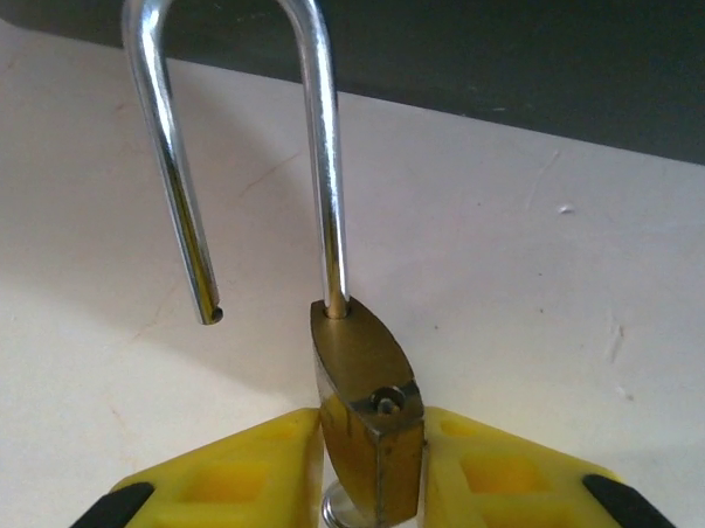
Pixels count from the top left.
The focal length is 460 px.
Query: Between the table at (546, 307) and the key at (345, 519), what's the distance, in inches?
Result: 2.3 inches
Query: Please report the distance between the lens and the surface at (208, 32). Report lengths in inches.
Result: 4.0 inches
Query: Hey, which is nearer the camera, the padlock at (370, 383) or the surface at (71, 425)?
Result: the padlock at (370, 383)
Query: At what distance from the camera does the table at (546, 307) appear, in inches?
Result: 3.5 inches
Query: Need the closer of the surface at (268, 479) and the surface at (460, 344) to the camera.
Result: the surface at (268, 479)
Query: depth of the key at (345, 519)
Report lengths in inches.
Result: 3.7 inches
Query: the surface at (260, 213) or the surface at (598, 436) nearer to camera
Result: the surface at (598, 436)
Query: For the log: distance between the padlock at (370, 383) and the surface at (260, 213), in inches?
Result: 2.0 inches
